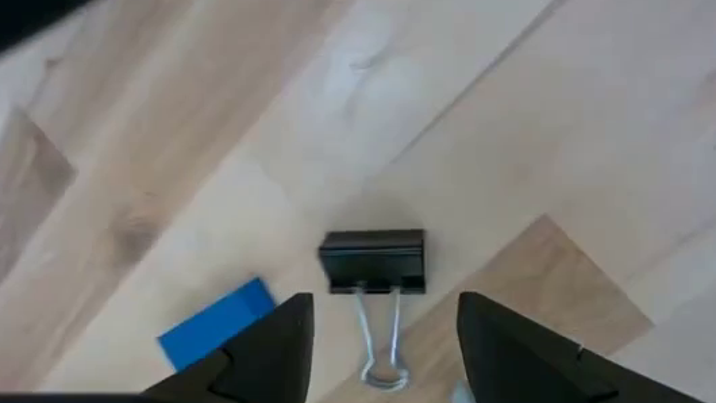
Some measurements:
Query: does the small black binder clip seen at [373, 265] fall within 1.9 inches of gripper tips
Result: yep
